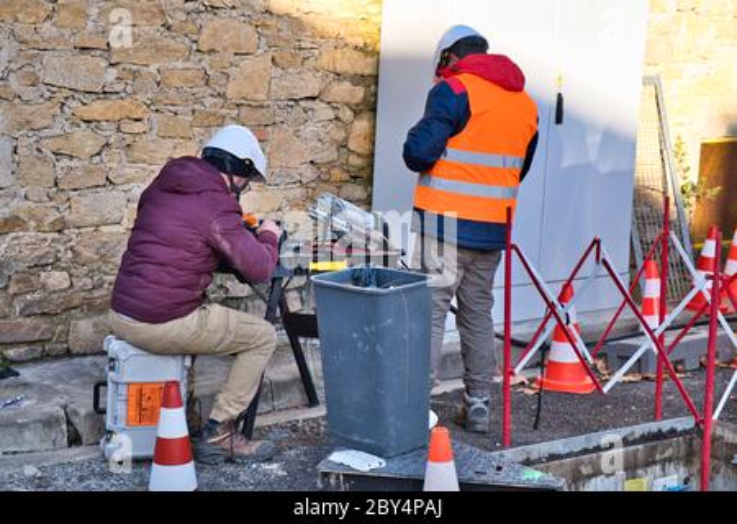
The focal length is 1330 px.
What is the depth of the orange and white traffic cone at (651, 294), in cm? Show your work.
Endpoints: (653, 260), (651, 328)
Actual size ≈ 37.7 cm
Size in the image = √((653 - 651)² + (328 - 260)²) = 68 px
Distance = focal length × actual size / size in the image = 1330 × 37.7 / 68 = 737.4 cm
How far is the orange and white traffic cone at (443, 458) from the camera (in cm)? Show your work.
Endpoints: (441, 425), (441, 491)
Actual size ≈ 25.0 cm
Size in the image = 491 - 425 = 66 px
Distance = focal length × actual size / size in the image = 1330 × 25.0 / 66 = 503.8 cm
